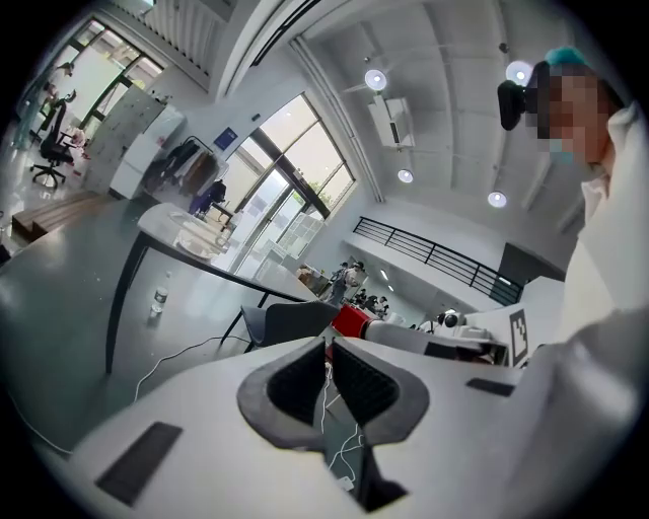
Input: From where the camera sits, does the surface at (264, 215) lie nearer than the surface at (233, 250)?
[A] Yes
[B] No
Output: [B] No
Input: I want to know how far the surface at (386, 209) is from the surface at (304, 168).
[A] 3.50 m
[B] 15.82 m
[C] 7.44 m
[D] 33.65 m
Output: [A] 3.50 m
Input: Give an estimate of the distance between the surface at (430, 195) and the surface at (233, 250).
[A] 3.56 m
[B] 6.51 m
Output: [B] 6.51 m
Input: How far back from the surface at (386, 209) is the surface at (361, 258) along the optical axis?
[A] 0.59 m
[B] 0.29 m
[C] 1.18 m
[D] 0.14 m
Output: [C] 1.18 m
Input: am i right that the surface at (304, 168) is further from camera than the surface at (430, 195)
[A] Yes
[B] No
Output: [B] No
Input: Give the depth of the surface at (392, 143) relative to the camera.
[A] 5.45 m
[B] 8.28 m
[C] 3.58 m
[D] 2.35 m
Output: [C] 3.58 m
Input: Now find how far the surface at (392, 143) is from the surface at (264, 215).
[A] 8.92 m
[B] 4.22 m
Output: [B] 4.22 m
